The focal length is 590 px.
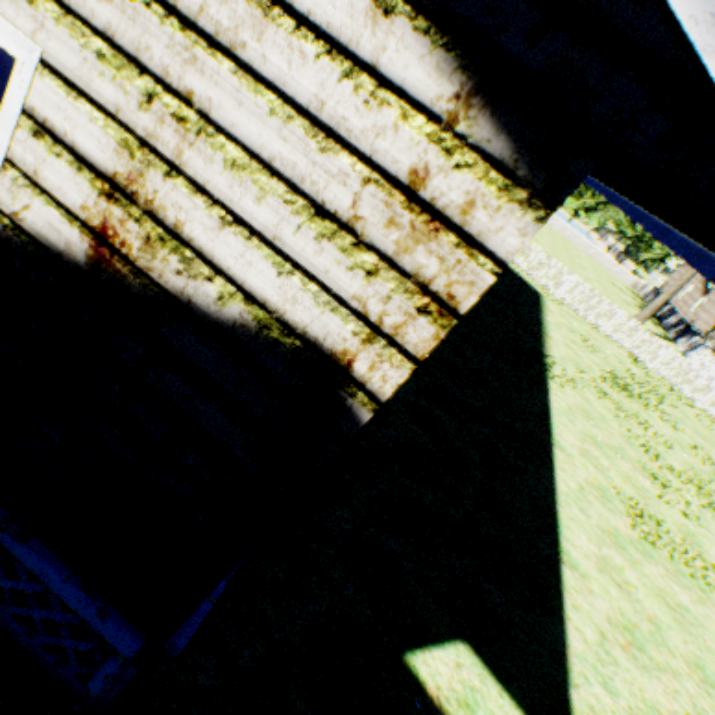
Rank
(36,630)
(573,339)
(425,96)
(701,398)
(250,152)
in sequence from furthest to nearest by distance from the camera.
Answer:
(701,398) > (573,339) > (36,630) > (250,152) > (425,96)

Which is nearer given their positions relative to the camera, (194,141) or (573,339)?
(194,141)

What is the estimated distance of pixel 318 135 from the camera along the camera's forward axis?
223 centimetres

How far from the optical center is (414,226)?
7.39 ft

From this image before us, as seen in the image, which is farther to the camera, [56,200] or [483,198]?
[56,200]

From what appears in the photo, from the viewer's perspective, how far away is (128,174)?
8.12ft

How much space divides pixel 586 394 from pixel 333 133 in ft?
57.0

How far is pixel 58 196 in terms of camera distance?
2600 millimetres

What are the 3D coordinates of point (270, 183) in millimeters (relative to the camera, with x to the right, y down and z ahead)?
(-360, -701, 2334)

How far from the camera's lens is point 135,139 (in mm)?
2413

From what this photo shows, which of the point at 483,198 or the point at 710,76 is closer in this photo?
the point at 710,76

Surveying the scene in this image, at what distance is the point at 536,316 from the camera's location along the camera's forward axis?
2217 cm

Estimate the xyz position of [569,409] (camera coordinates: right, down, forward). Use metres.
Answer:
(5.34, 1.30, 16.08)

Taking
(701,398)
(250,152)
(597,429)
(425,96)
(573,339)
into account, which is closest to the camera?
(425,96)

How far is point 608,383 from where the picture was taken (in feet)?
68.7

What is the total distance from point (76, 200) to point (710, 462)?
22483 mm

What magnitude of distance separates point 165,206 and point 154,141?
0.88 ft

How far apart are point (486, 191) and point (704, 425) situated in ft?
87.7

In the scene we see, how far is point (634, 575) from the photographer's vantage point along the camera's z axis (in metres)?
11.0

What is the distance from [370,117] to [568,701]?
7.46 metres

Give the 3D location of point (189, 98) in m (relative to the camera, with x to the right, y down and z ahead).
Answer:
(-0.69, -1.05, 2.30)

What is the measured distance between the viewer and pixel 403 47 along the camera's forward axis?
81.1 inches

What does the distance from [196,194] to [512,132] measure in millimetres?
1255
